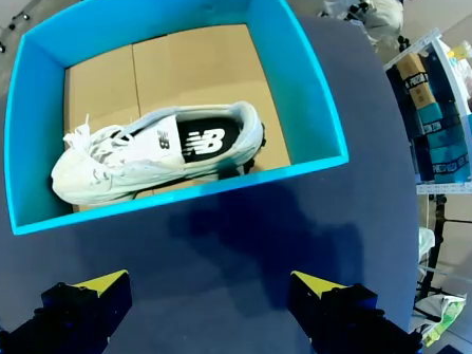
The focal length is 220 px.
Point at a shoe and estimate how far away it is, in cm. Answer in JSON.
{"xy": [175, 145], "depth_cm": 21.4}
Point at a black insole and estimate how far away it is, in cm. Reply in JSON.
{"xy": [206, 137], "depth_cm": 27.4}
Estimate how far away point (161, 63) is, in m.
0.319
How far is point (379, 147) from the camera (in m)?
0.328
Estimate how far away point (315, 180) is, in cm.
32.4
